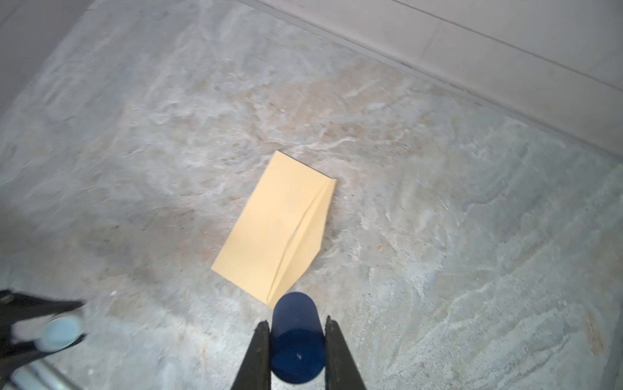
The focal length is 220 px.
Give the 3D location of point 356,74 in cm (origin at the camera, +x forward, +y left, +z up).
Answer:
(41.8, -10.7, 24.2)

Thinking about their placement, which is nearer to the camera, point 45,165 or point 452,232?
point 452,232

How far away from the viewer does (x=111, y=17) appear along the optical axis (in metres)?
0.481

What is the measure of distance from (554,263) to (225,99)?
2.000 feet

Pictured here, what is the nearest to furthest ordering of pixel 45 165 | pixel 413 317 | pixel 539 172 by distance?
1. pixel 413 317
2. pixel 539 172
3. pixel 45 165

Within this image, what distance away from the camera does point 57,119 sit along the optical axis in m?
0.438

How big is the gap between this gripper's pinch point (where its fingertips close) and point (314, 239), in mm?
268

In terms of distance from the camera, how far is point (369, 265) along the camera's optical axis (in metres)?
0.349

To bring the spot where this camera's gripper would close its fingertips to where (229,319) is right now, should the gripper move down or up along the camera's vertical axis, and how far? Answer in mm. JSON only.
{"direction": "down", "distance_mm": 110}

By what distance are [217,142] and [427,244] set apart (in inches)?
15.76

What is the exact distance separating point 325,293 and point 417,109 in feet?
1.132

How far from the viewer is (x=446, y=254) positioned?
1.135ft

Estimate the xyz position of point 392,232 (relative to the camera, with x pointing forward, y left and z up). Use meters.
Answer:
(0.357, -0.151, -0.034)

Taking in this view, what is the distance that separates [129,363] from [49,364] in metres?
0.134

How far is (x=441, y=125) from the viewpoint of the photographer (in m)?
0.388

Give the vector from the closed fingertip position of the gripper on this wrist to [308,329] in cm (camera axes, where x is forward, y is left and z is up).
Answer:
(-0.2, -0.5, 0.4)

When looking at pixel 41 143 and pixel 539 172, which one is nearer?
pixel 539 172

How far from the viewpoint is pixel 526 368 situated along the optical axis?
12.23 inches

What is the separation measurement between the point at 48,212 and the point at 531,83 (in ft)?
2.822

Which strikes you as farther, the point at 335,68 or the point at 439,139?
the point at 335,68

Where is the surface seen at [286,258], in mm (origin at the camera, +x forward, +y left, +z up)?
(358, 22, -73)

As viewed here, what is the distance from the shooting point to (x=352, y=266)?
0.351 m

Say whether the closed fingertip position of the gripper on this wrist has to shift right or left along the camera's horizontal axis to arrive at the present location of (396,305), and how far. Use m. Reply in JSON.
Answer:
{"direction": "right", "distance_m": 0.149}

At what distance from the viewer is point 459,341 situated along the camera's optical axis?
1.056 ft

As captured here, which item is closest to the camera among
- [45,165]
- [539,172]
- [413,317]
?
[413,317]

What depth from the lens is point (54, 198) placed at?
404mm

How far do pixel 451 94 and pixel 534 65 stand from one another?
4.12 inches
